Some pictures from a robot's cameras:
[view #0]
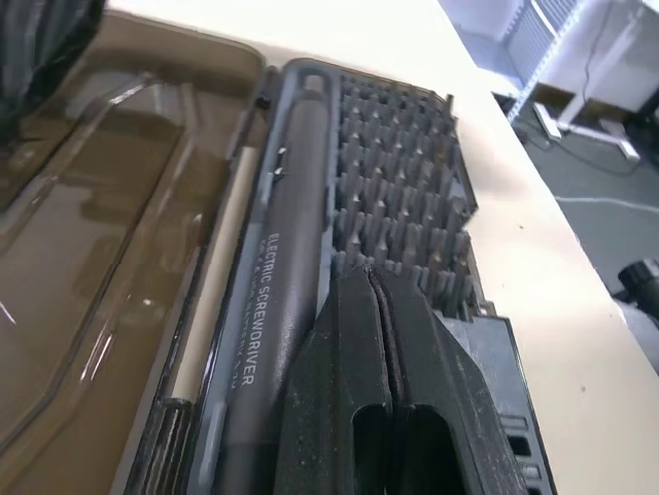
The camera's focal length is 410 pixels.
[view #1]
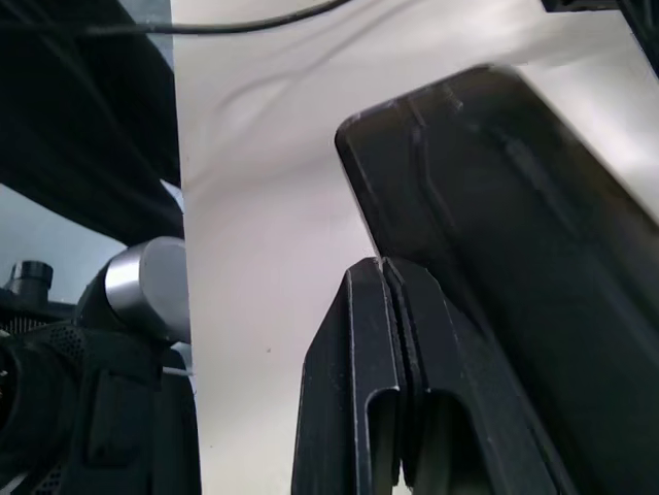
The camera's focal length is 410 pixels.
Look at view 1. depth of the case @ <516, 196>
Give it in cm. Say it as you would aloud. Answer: Eleven centimetres.
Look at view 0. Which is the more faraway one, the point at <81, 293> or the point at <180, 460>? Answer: The point at <81, 293>.
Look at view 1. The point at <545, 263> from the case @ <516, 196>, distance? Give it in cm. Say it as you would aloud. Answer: Two centimetres.
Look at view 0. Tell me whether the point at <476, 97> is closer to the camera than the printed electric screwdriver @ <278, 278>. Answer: Nope.
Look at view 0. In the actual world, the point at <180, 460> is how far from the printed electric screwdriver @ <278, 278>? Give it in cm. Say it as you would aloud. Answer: Four centimetres.
